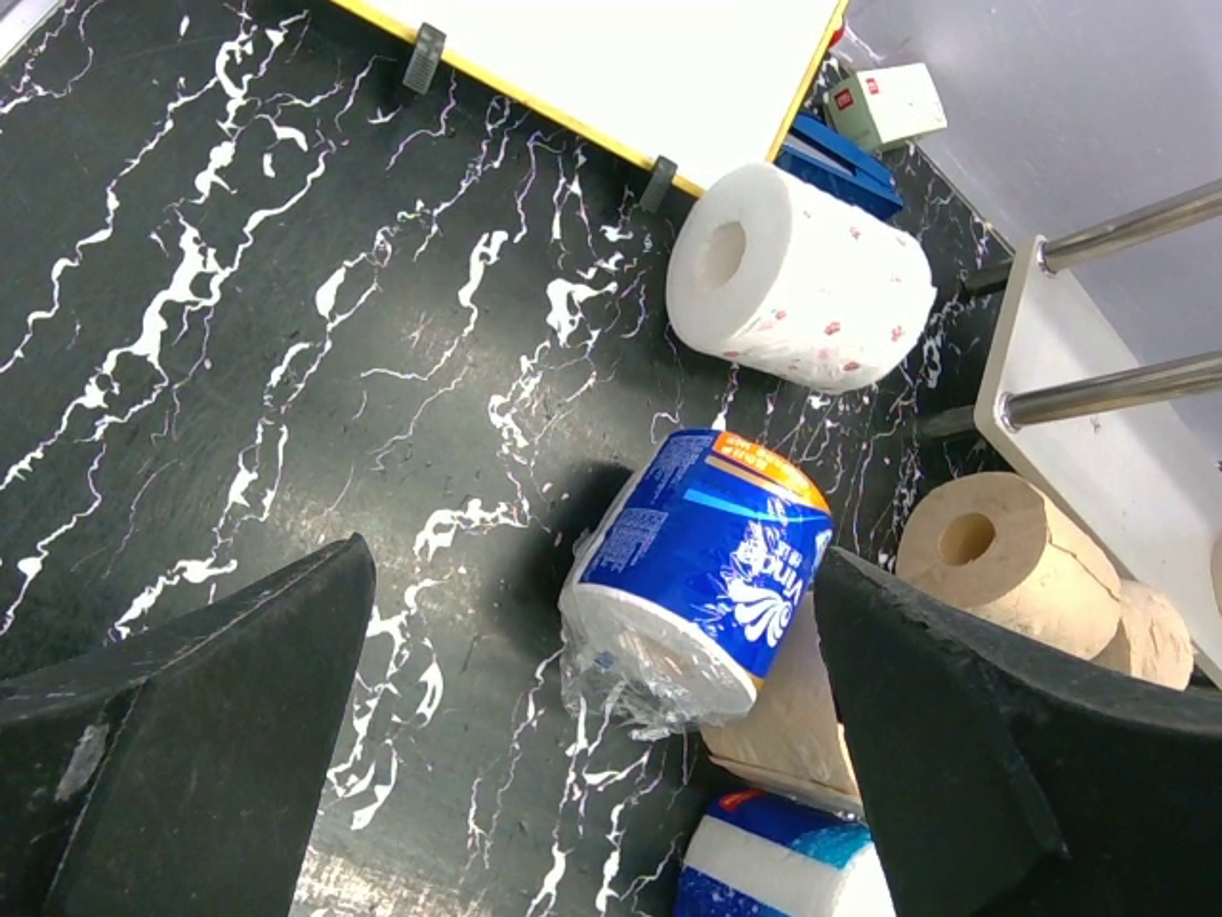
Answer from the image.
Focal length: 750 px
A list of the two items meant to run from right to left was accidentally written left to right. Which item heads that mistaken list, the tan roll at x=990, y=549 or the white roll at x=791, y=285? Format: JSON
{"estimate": "the white roll"}
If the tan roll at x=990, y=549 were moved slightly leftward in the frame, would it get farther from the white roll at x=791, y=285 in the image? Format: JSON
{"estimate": "no"}
